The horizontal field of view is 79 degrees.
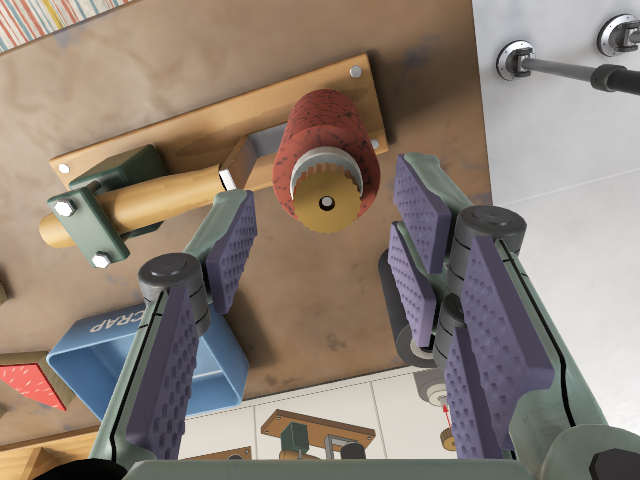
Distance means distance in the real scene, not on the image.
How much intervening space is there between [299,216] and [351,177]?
0.086 ft

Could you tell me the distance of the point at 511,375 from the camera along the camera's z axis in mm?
58

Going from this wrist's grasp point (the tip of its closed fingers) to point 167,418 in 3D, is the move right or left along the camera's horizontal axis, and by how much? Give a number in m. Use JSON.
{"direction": "left", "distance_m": 0.027}

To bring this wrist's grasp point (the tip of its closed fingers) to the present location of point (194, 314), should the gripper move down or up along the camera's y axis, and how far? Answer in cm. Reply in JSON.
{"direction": "down", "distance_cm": 2.1}

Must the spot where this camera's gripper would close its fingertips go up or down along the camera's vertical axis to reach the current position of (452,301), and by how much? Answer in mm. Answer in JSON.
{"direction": "down", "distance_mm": 18}

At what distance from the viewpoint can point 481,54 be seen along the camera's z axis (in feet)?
3.38

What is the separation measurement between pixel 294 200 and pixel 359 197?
2.6cm

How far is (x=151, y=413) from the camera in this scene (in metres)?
0.06

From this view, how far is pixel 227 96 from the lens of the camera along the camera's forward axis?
0.935 ft

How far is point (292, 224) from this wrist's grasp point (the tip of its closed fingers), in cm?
20.8

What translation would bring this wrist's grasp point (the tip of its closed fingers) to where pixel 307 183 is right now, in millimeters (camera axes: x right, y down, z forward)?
(-6, -20, 22)

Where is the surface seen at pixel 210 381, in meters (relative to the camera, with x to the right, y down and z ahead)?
(-0.117, 0.151, 0.417)

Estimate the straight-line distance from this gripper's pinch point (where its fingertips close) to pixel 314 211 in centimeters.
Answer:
3.0

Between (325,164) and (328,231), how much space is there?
0.091 feet

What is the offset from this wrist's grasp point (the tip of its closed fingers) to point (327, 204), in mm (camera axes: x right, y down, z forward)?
(2, -13, 29)

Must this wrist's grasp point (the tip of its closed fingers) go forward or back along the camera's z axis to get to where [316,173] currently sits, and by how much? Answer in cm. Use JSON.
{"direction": "forward", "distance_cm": 2.0}

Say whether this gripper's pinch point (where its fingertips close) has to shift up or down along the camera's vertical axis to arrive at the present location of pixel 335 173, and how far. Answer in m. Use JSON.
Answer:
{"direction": "up", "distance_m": 0.024}

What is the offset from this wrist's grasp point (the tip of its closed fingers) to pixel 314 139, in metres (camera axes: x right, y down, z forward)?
(-0.004, -0.042, 0.040)

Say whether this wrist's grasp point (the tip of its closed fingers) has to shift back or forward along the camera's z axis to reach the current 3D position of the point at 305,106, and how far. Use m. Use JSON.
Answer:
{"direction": "forward", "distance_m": 0.086}

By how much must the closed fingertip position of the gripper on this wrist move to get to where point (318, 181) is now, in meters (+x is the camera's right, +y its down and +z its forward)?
(-0.002, -0.021, 0.022)
